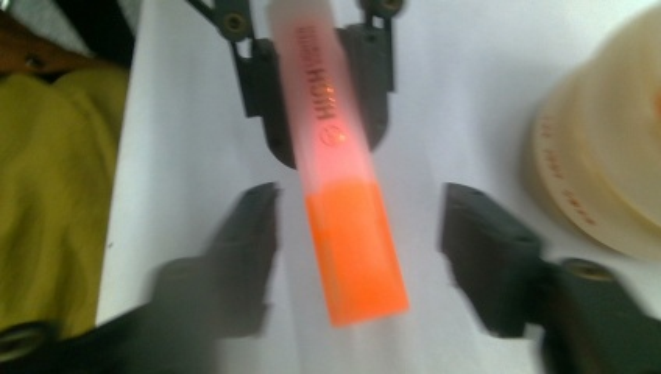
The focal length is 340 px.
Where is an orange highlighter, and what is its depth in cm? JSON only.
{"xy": [354, 246], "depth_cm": 8.6}
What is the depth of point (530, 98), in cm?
18.3
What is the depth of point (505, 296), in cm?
6.8
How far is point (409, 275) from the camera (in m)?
0.158
